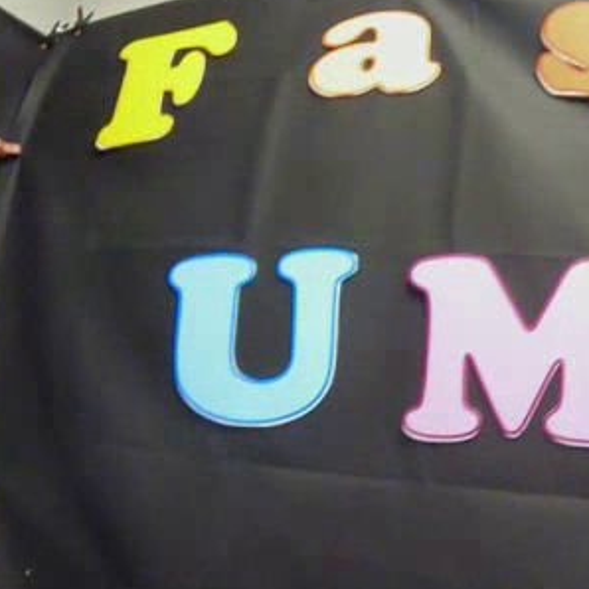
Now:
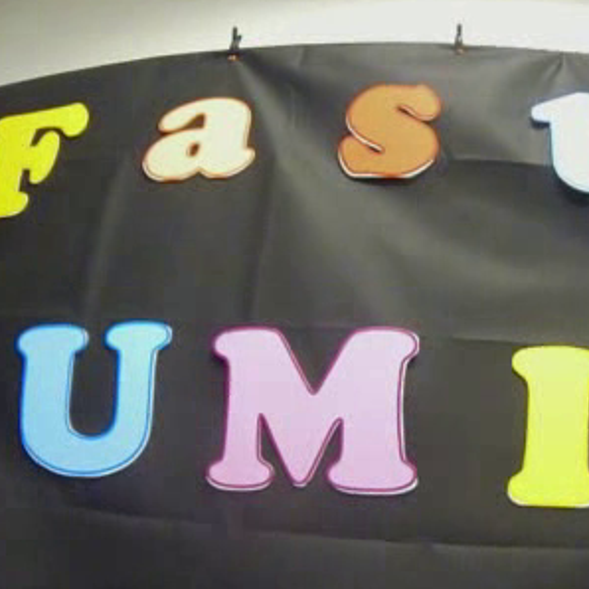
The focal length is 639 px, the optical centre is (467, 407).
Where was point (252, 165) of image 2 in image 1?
[438, 79]
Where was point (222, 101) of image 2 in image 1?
[394, 15]
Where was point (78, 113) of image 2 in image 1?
[224, 31]
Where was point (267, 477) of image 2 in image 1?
[474, 426]
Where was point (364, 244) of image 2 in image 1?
[576, 166]
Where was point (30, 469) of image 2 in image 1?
[187, 418]
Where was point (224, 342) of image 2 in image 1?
[422, 272]
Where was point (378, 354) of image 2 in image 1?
out of view
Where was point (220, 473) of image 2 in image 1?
[418, 421]
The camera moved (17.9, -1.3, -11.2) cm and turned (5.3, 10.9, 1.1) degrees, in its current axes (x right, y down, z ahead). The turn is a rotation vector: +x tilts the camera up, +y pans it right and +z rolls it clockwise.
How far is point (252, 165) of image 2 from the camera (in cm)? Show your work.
Same point in image 1: (438, 79)
Lens distortion: too large to triangulate
Depth ≈ 113.3 cm
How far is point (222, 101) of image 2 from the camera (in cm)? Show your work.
Same point in image 1: (394, 15)
Lens distortion: too large to triangulate
Depth ≈ 114.2 cm
